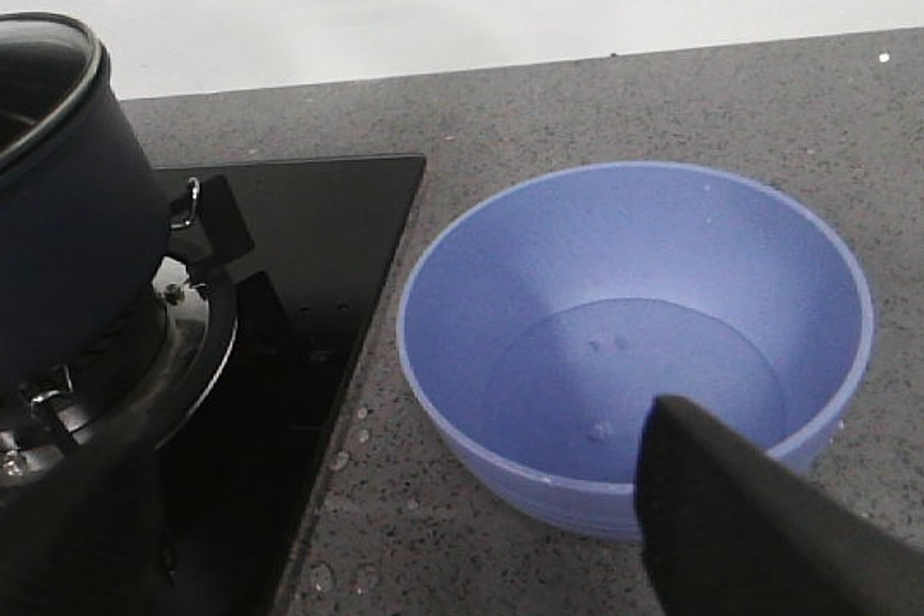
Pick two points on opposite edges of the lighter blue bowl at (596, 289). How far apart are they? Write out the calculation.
True span ≈ 14.5 cm
Edge pixels: (432, 421), (849, 249)
Apparent span = sqrt((849 - 432)^2 + (421 - 249)^2) = 451 px
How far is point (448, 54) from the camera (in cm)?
58.2
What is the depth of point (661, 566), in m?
0.108
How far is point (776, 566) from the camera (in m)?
0.080
